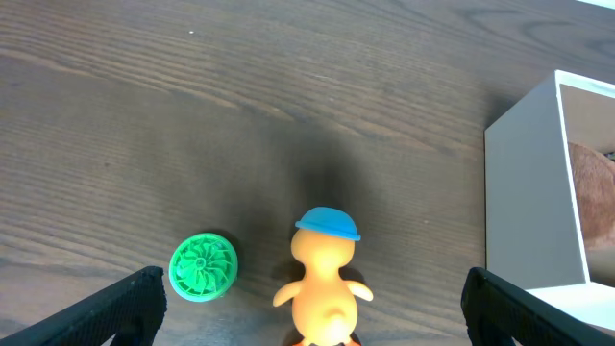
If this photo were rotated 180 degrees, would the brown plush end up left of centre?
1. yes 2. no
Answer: 1. yes
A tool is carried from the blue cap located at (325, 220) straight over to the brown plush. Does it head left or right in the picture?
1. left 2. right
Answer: 2. right
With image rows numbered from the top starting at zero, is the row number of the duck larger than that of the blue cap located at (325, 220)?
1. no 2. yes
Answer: 2. yes
